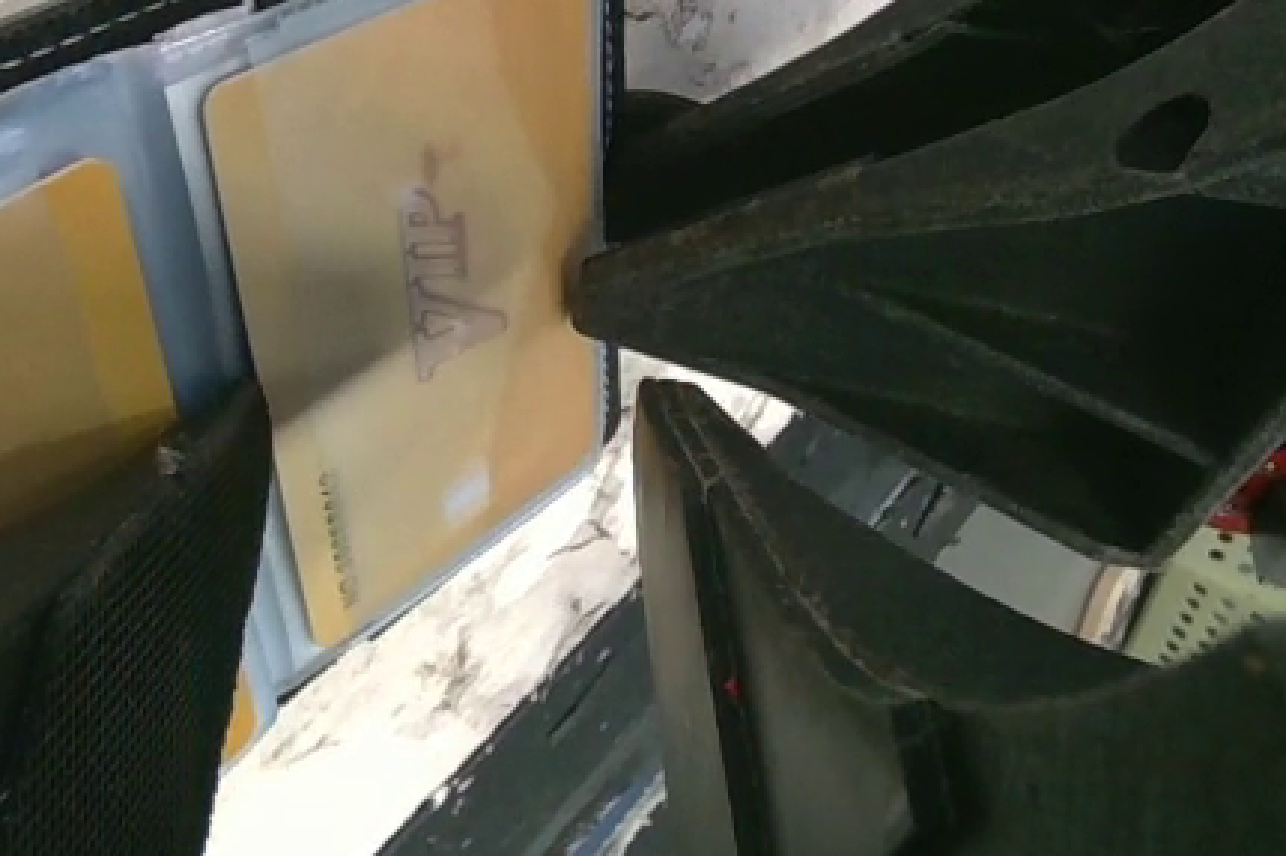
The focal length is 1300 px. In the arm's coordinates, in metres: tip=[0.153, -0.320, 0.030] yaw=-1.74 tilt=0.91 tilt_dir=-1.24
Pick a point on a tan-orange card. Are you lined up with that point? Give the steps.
Tan-orange card: pixel (401, 138)
Going straight down, the gripper lands at: (370, 365)
Error right in the picture ≈ 0.005 m
Error up in the picture ≈ 0.027 m
Picture right, in the arm's axes = (cos(yaw), sin(yaw)) = (cos(-1.74), sin(-1.74)) = (-0.168, -0.986)
Picture up, in the arm's axes = (-sin(yaw), cos(yaw)) = (0.986, -0.168)
Move = error right * picture right + error up * picture up = 0.005 * (-0.168, -0.986) + 0.027 * (0.986, -0.168) = (0.026, -0.009) m
Goal = tip + move = (0.153, -0.320) + (0.026, -0.009) = (0.179, -0.329) m
Length of the move = sqrt(0.026^2 + (-0.009)^2) = 0.028 m
Lined up (within 0.02 m)? 0.028 >= 0.02, so no
